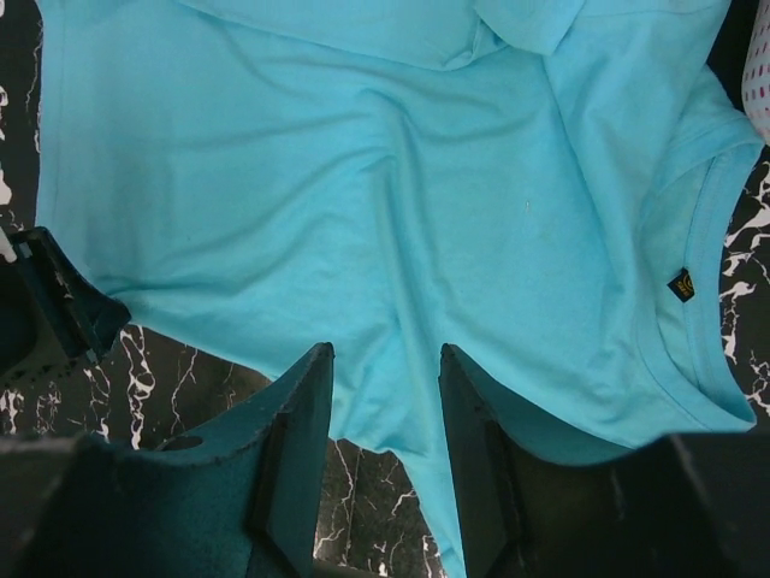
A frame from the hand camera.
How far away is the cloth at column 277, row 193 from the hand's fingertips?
247 millimetres
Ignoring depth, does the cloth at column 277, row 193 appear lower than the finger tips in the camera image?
no
